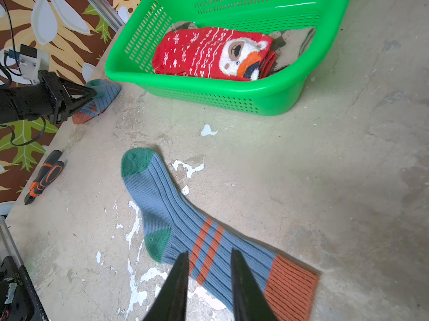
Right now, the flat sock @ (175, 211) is 18 cm from the gripper tips.
